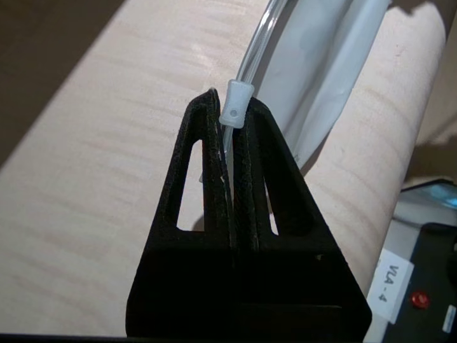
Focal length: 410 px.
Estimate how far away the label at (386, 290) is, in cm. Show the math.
True span ≈ 10.1 cm
Opposite edges: (379, 315), (398, 256)
Span in pixels = √((398 - 379)² + (315 - 256)²) = 62 px
Distance from the camera = focal length × true span / span in pixels = 410 × 10.1 / 62 = 66.8 cm
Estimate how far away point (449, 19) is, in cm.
28.9
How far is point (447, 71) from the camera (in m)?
1.110
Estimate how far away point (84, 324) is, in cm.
20.6
